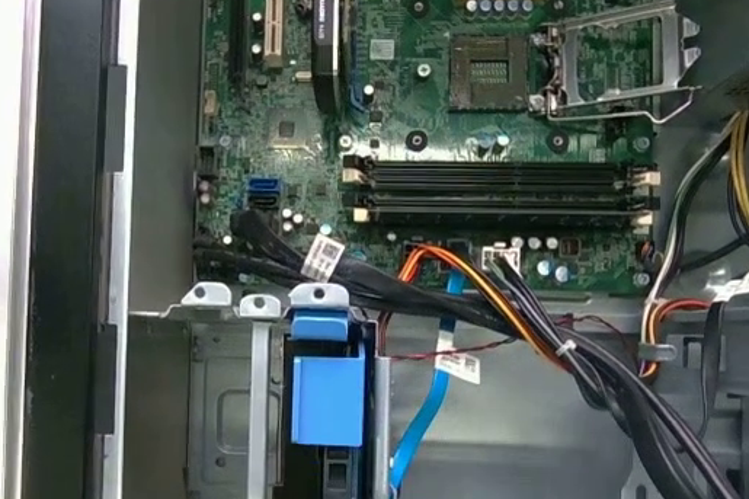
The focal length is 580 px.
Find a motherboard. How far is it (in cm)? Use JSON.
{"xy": [455, 99], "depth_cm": 31.1}
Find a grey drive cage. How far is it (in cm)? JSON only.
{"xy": [224, 435], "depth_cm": 33.0}
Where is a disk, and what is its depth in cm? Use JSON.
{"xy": [329, 393], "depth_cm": 17.1}
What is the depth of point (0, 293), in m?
0.35
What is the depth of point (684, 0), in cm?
28.9
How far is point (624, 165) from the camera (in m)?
0.29
